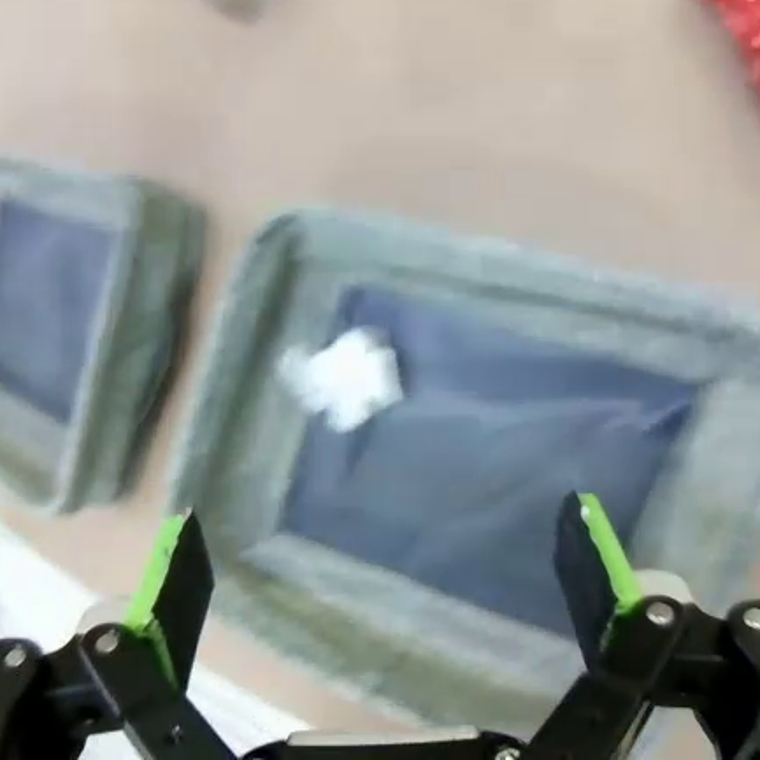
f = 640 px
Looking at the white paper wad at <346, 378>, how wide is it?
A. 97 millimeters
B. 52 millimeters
B. 52 millimeters
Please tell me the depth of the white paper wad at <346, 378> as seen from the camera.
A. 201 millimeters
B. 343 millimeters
B. 343 millimeters
